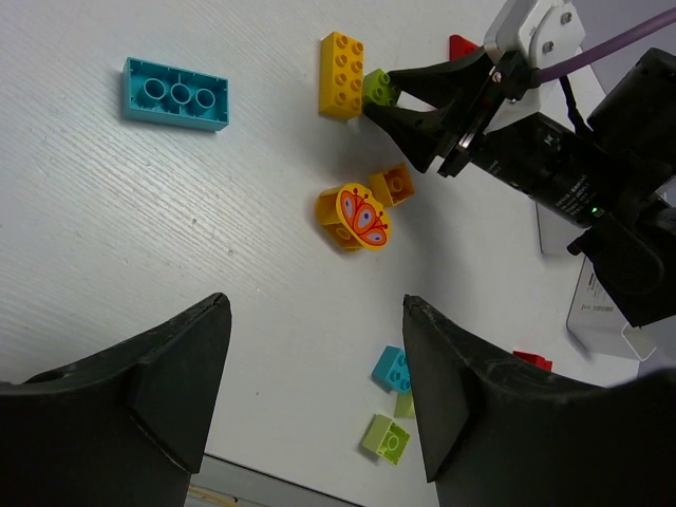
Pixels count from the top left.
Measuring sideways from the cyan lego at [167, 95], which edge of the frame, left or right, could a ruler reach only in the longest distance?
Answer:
right
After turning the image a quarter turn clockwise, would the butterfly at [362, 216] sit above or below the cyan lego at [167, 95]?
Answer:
below
